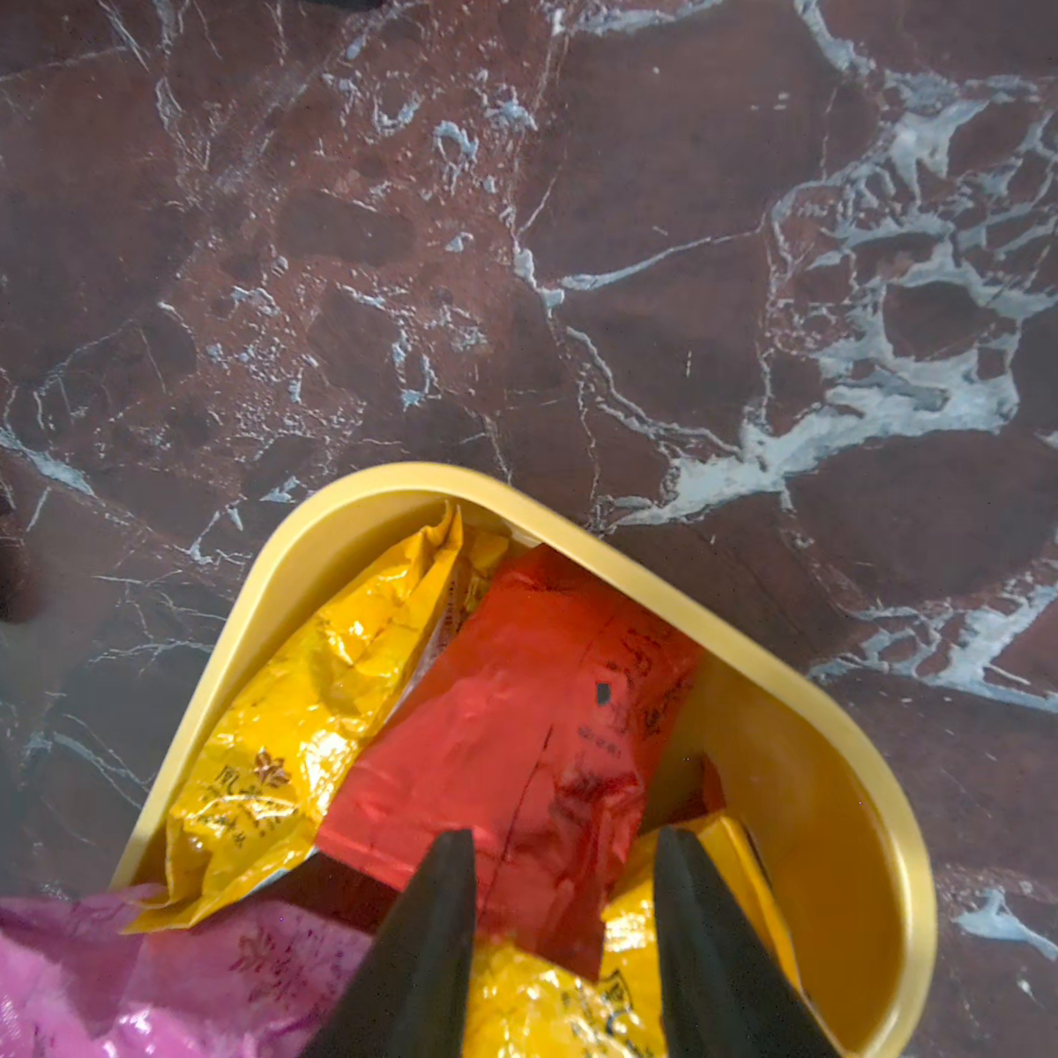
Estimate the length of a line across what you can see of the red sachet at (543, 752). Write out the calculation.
Real span ≈ 5.0 cm
Edge pixels: (414, 690), (644, 801)
Span in pixels = √((644 − 414)² + (801 − 690)²) = 255 px
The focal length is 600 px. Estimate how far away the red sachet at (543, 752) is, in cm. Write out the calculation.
Distance from the camera = focal length × real span / span in pixels = 600 × 5.0 / 255 = 11.8 cm
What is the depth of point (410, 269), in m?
0.200
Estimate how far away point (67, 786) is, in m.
0.249
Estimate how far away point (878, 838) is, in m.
0.114
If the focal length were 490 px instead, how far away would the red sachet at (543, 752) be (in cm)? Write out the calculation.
Distance from the camera = focal length × real span / span in pixels = 490 × 5.0 / 255 = 9.6 cm
